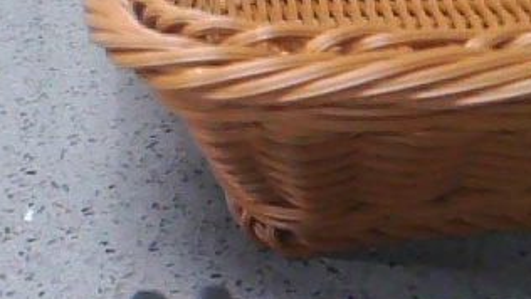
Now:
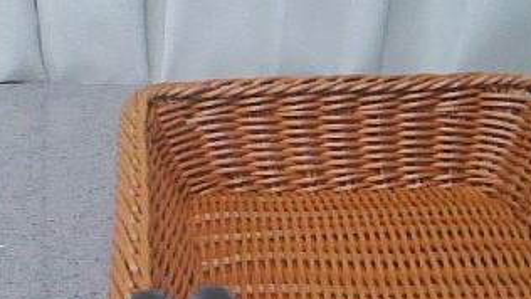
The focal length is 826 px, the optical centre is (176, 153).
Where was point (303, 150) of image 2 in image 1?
out of view
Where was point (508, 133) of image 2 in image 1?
out of view
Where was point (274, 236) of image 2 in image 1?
out of view
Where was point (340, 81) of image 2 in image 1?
out of view
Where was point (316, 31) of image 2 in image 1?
out of view
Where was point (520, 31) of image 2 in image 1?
out of view
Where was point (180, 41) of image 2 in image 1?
out of view
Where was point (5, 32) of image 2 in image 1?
out of view
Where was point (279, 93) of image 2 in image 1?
out of view
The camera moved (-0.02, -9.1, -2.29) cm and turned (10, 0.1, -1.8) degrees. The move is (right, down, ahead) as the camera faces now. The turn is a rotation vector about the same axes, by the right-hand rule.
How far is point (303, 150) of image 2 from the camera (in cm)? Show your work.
In image 1: out of view, so can't triangulate
Depth by eye ≈ 46.4 cm
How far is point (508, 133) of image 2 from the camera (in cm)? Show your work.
In image 1: out of view, so can't triangulate
Depth by eye ≈ 46.0 cm
